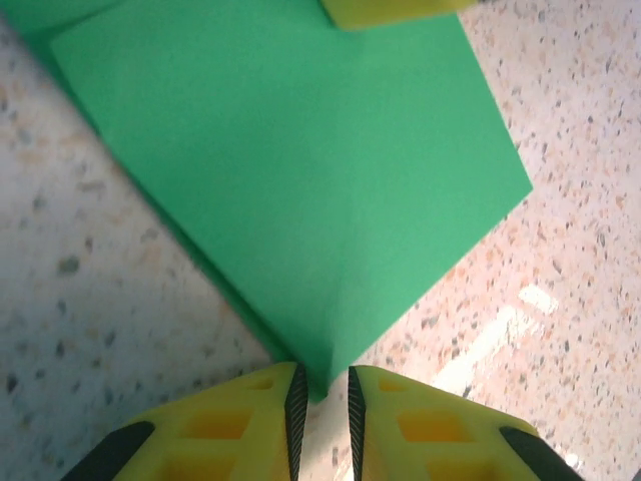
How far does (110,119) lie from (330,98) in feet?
0.15

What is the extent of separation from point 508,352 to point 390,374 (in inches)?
2.52

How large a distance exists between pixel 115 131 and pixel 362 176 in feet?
0.18

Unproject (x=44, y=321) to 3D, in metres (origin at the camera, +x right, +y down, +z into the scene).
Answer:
(-0.051, 0.015, 0.072)

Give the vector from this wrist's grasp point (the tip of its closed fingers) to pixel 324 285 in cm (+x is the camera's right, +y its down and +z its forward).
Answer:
(0.0, -2.3, 0.1)

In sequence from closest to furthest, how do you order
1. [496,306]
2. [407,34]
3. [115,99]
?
1. [115,99]
2. [407,34]
3. [496,306]

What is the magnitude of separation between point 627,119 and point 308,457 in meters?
0.16

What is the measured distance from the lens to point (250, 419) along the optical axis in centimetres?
6.5

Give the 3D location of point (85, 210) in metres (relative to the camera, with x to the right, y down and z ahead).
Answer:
(-0.045, -0.006, 0.073)

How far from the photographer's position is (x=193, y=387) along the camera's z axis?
0.276 ft

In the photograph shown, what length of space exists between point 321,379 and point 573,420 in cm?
11.0

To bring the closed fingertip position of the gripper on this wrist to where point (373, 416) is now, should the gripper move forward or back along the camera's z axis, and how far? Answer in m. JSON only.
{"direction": "back", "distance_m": 0.028}

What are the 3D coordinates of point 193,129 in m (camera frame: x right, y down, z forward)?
(-0.026, -0.022, 0.079)

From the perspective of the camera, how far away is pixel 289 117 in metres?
0.09

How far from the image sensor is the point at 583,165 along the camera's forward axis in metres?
0.14

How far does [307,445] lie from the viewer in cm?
9.7

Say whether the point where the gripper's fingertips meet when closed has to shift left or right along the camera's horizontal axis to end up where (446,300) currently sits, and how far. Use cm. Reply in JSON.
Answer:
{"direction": "right", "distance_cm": 3.5}

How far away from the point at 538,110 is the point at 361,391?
4.14 inches

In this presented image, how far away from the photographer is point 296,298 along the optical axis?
9.2 cm

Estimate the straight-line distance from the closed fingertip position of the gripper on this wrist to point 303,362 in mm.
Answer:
7

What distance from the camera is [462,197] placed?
112 millimetres

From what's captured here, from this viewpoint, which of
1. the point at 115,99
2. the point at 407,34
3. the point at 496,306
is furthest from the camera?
the point at 496,306

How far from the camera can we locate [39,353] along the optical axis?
0.07 meters

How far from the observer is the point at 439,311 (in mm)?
112

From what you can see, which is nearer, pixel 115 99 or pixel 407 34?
pixel 115 99

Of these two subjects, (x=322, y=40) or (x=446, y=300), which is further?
(x=446, y=300)

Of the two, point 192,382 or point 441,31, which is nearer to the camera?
point 192,382
